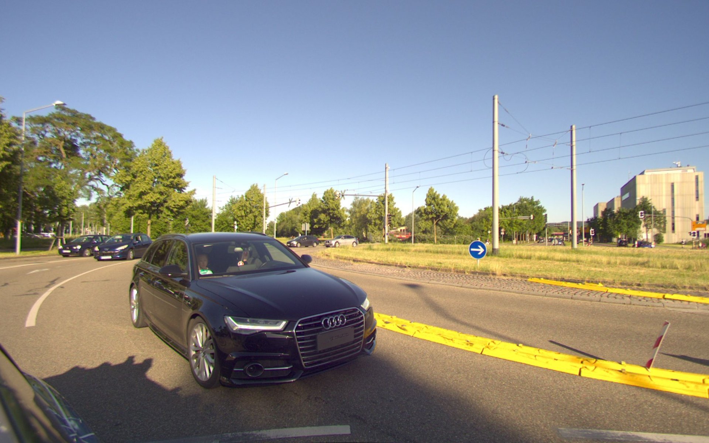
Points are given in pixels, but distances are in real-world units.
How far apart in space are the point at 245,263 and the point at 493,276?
779cm

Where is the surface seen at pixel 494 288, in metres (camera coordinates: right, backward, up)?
(3.66, -9.27, -1.66)

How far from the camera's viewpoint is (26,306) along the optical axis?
8129mm

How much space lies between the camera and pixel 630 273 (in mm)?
11243

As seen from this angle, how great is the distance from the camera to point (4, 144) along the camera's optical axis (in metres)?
20.8

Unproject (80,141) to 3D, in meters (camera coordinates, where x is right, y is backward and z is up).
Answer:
(-28.77, -39.50, 8.16)

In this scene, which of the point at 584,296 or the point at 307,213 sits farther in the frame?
the point at 307,213

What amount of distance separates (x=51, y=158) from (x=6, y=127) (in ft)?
70.5

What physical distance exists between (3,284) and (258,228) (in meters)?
50.7

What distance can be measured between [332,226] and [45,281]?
5002cm

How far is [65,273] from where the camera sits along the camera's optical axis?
15633 millimetres

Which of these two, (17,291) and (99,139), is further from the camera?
(99,139)

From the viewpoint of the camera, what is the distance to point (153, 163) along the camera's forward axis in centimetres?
3851

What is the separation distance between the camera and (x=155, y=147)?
129 feet

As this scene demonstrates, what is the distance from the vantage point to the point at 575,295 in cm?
815

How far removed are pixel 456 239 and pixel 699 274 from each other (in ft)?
229

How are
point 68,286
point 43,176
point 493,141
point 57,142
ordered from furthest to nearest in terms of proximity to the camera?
point 57,142 → point 43,176 → point 493,141 → point 68,286

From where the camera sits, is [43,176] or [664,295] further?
[43,176]

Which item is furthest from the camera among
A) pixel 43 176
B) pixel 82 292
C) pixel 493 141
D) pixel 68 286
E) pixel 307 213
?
pixel 307 213

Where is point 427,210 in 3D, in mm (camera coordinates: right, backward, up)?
(14077, -66558, 1718)

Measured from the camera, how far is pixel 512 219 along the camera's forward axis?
7009 centimetres

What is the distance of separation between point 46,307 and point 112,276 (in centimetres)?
666

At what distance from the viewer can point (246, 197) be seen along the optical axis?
203 ft
